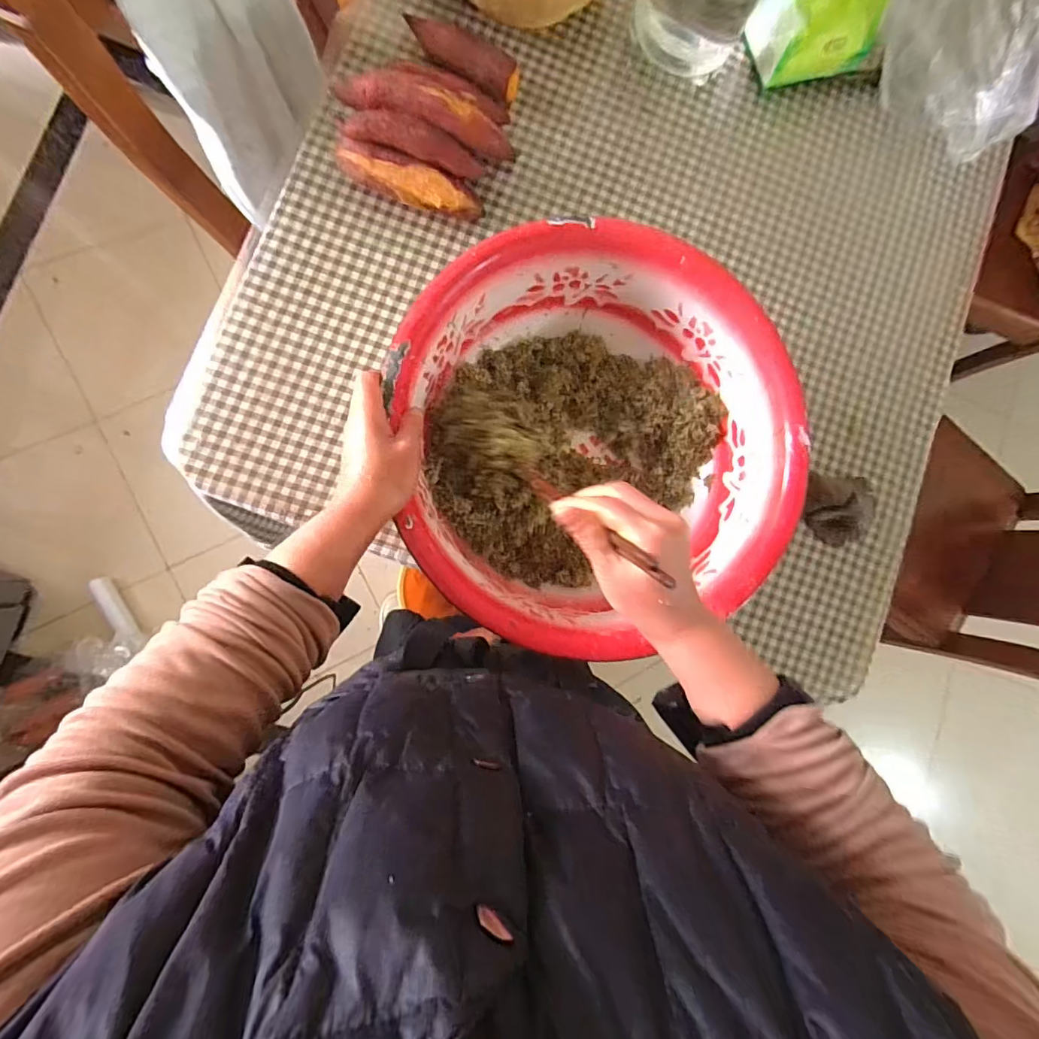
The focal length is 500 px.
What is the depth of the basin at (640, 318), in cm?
50.0
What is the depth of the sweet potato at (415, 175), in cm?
53.8
